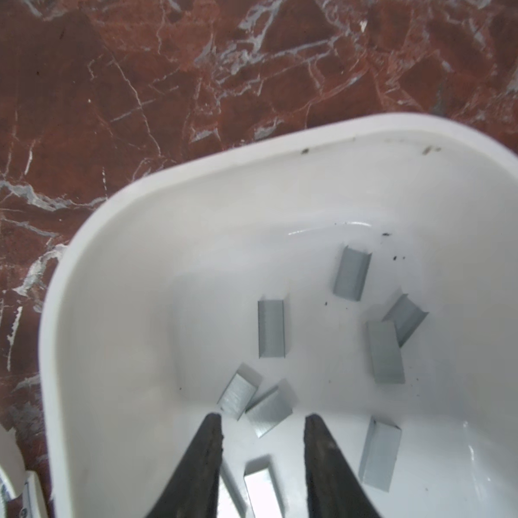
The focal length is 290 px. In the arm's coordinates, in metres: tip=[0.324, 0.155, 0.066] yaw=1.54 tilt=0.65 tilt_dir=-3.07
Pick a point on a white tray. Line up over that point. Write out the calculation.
White tray: pixel (66, 287)
Going straight down, the gripper lands at: (263, 390)
Offset right in the picture: about -0.058 m
Offset up in the picture: about 0.042 m
Picture right, in the arm's axes = (cos(yaw), sin(yaw)) = (cos(1.54), sin(1.54)) = (0.031, 1.000)
Picture up, in the arm's axes = (-sin(yaw), cos(yaw)) = (-1.000, 0.031)
Move = offset right * picture right + offset up * picture up = -0.058 * (0.031, 1.000) + 0.042 * (-1.000, 0.031) = (-0.044, -0.057) m
Goal = tip + move = (0.324, 0.155) + (-0.044, -0.057) = (0.280, 0.098) m
Length of the move = sqrt((-0.044)^2 + (-0.057)^2) = 0.072 m
Lined up before moving (within 0.02 m)? 0.072 >= 0.02, so no
